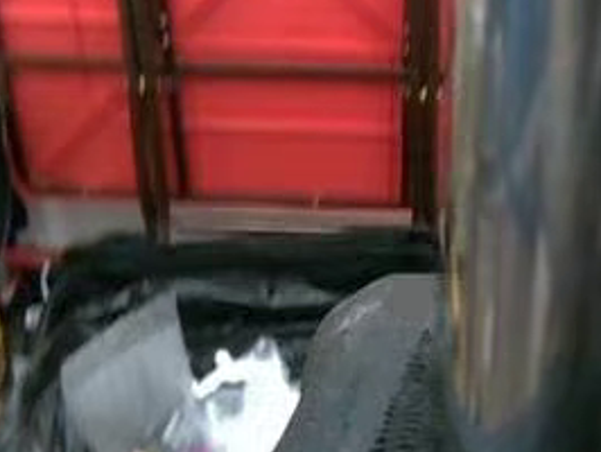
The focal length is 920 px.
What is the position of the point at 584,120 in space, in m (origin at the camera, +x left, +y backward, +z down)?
(-0.017, -0.052, -0.006)

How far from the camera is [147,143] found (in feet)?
4.283

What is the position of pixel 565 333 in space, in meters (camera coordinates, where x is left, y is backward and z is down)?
(-0.017, -0.058, 0.007)

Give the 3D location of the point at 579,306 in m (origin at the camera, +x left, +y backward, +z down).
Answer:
(-0.018, -0.057, 0.005)

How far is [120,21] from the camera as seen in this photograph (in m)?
1.219

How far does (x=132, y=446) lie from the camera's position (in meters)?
1.043

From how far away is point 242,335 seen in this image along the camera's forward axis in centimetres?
108.2

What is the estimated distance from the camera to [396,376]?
7.2 centimetres

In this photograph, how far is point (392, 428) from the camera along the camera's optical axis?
6.8 cm

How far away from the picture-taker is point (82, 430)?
0.970 metres

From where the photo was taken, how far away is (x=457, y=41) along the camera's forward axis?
5.9 centimetres

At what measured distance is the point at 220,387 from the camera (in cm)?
106.3
